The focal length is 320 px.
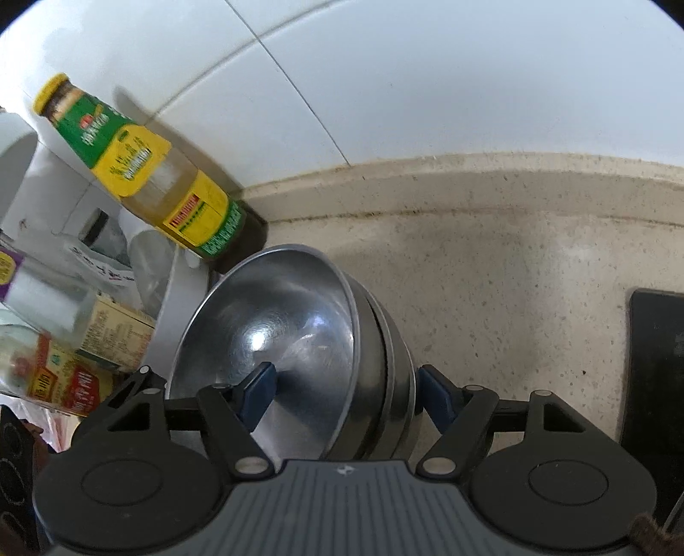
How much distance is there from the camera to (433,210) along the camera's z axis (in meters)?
0.228

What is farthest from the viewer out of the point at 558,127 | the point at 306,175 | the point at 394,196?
the point at 306,175

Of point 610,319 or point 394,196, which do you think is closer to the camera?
point 610,319

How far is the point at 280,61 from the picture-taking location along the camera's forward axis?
154 millimetres

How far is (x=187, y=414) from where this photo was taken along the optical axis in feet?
0.276

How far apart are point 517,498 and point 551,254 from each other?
17.4 cm

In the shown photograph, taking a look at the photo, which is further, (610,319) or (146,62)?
(146,62)

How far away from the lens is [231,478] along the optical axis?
0.052 meters

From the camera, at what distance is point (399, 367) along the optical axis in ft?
0.343

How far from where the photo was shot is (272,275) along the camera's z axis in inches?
5.65

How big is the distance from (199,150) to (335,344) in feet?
0.781

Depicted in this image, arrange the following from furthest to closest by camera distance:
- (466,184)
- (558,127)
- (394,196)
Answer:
(394,196)
(466,184)
(558,127)

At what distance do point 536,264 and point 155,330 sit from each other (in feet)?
0.963

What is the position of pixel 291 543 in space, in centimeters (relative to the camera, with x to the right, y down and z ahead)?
(-0.8, 3.6, 3.6)

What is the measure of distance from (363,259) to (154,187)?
0.175 meters

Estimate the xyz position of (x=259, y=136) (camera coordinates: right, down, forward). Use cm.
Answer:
(-6.9, -12.8, 22.5)

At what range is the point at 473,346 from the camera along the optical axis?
0.173m

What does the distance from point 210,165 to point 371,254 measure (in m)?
0.186

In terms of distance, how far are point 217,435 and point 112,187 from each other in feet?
0.755

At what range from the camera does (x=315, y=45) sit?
139 millimetres

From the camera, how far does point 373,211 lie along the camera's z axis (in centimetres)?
25.3

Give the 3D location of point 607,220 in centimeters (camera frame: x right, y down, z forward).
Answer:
(17.8, -5.1, 15.6)
